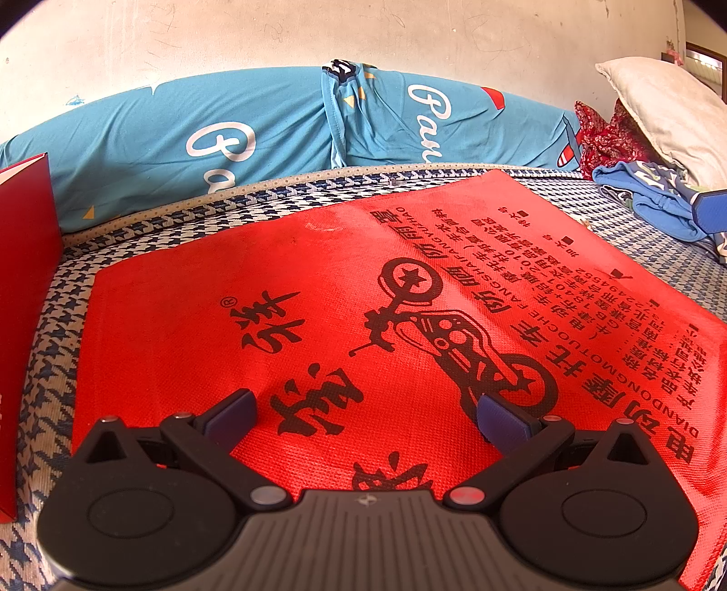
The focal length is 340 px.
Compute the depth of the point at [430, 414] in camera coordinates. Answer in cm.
Approximately 14.7 cm.

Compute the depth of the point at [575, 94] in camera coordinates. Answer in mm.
681 mm from the camera.

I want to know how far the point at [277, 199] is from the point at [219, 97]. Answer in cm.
~15.4 cm

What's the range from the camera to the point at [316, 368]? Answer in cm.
16.7 cm, roughly.

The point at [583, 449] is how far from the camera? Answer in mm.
Looks like 74 mm.

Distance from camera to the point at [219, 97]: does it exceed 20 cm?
Yes

